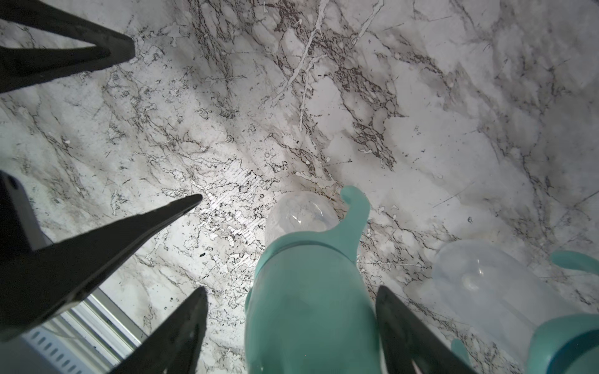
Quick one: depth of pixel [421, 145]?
Around 0.238 meters
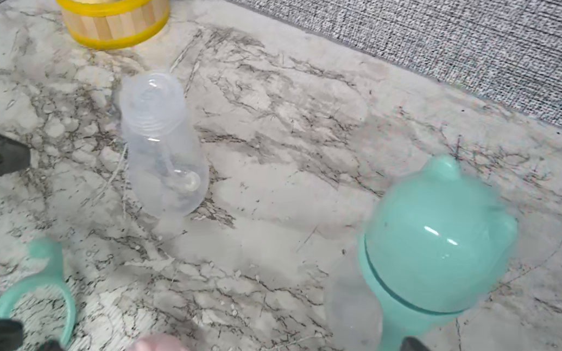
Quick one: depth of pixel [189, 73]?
Around 0.498 meters
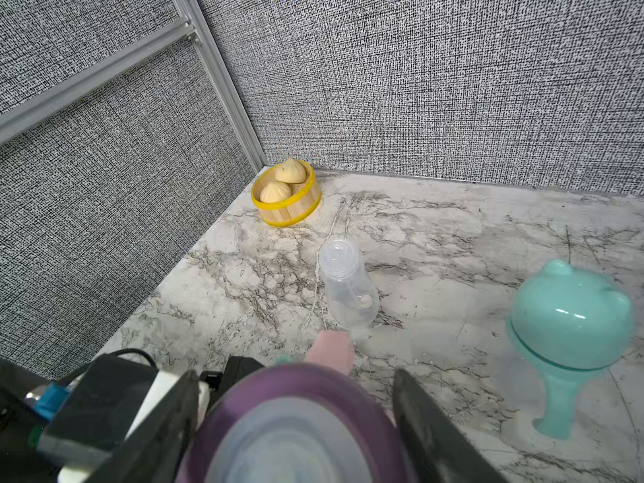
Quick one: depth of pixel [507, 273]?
Around 0.439 meters
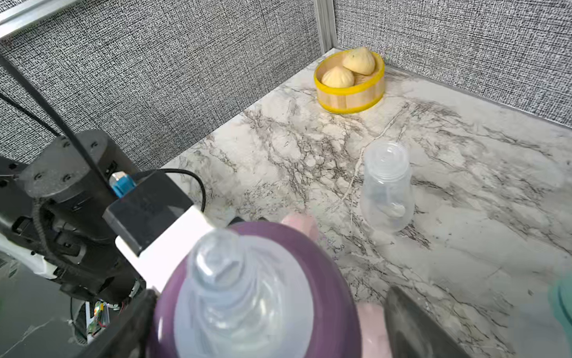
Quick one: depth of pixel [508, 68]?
Around 0.507 meters
